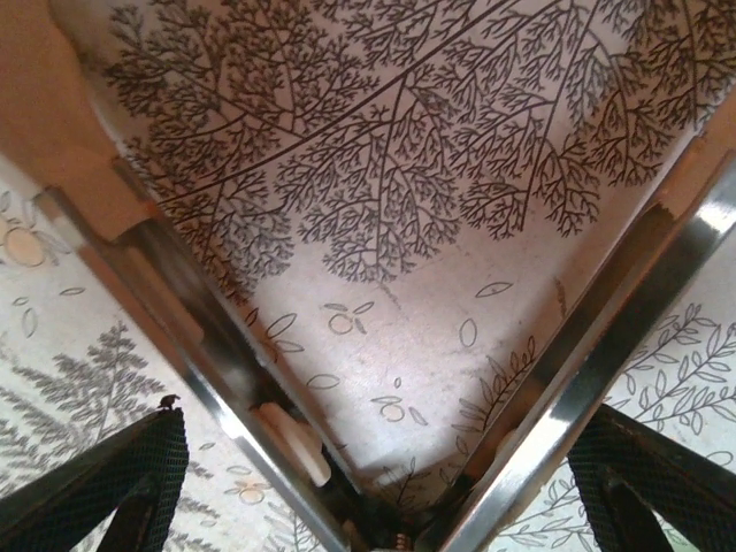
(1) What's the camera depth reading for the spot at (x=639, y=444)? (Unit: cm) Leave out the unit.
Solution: 7.2
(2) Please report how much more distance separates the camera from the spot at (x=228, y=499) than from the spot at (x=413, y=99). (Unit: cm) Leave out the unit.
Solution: 5.4
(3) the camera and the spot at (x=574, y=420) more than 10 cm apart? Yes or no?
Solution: No
